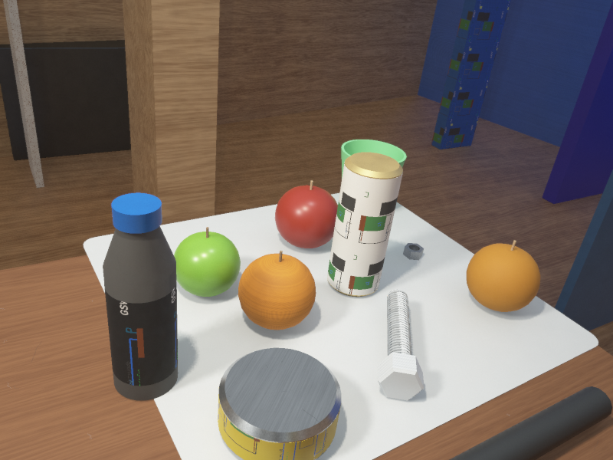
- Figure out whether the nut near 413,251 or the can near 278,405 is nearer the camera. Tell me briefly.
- That's the can.
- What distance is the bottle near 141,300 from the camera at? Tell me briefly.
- Its depth is about 34.6 cm.
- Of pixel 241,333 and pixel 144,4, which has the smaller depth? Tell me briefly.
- Pixel 241,333, by the look of it.
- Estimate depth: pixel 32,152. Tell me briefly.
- Estimated at 227.6 cm.
